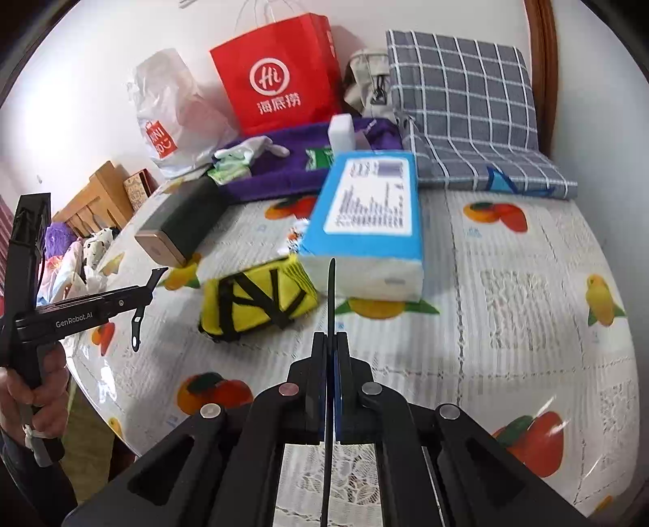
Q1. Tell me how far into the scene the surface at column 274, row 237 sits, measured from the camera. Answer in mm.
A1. 286 millimeters

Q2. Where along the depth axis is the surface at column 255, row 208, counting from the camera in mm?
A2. 332 millimeters

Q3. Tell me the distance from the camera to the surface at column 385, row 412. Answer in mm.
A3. 66 millimeters

